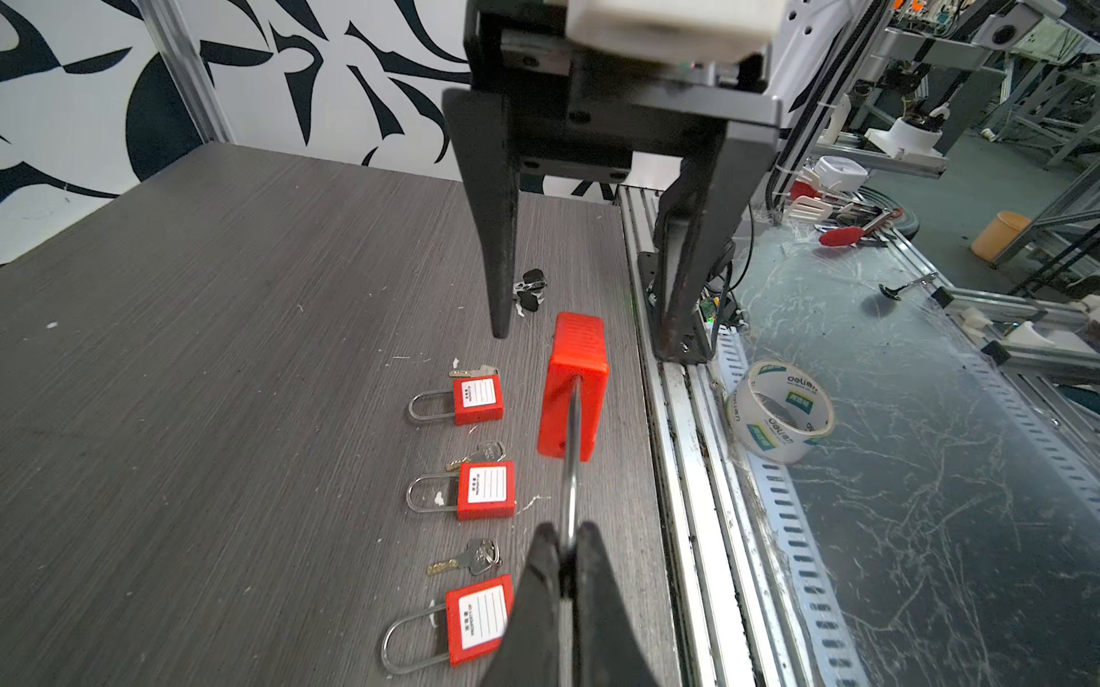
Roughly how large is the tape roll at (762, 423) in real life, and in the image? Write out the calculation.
Real size ≈ 10.0 cm
Opposite edges: (749, 448), (810, 377)
Size in pixels = √((810 − 749)² + (448 − 377)²) = 94 px
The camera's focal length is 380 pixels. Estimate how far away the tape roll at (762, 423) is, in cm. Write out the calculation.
Distance from the camera = focal length × real size / size in pixels = 380 × 10.0 / 94 = 40.4 cm
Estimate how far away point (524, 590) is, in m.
0.07
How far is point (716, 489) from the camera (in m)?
0.36
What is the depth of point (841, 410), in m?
0.45
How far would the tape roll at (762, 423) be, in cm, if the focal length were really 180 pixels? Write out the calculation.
Distance from the camera = focal length × real size / size in pixels = 180 × 10.0 / 94 = 19.1 cm
